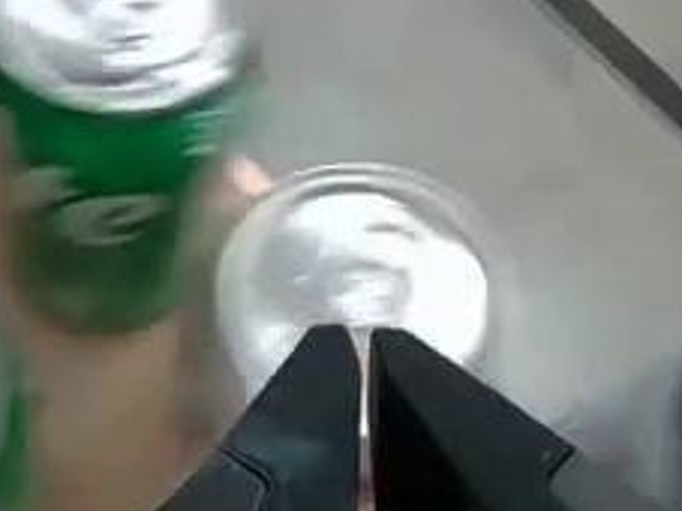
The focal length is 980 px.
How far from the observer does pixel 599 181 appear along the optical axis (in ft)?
5.17

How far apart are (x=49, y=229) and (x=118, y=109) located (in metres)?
0.05

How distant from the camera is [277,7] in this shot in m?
1.58

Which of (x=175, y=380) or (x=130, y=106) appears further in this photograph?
(x=175, y=380)

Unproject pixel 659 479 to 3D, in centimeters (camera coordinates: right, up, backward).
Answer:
(4.7, -3.3, -14.8)

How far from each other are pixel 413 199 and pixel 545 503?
0.13 m

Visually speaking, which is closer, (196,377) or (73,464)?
(196,377)

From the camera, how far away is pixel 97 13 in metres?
0.19

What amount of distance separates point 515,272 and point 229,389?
52.21 inches

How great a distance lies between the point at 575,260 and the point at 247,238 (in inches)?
54.10

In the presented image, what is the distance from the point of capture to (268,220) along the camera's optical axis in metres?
0.18

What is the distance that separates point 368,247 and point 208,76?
1.86 inches

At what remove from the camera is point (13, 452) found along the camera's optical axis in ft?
0.54

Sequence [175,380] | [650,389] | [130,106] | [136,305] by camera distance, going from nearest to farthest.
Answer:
[650,389]
[130,106]
[136,305]
[175,380]

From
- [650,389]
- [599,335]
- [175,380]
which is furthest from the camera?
[599,335]

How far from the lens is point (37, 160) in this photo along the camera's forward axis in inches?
7.81

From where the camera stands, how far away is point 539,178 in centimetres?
155.4

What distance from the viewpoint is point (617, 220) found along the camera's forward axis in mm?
1552

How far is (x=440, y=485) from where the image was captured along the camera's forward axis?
0.256 feet

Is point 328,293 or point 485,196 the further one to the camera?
point 485,196

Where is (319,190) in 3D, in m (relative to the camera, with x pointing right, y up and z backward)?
(-0.004, 0.013, -0.189)

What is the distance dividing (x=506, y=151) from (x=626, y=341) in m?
0.34

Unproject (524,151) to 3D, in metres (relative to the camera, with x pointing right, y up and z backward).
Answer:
(0.290, 0.167, -1.569)
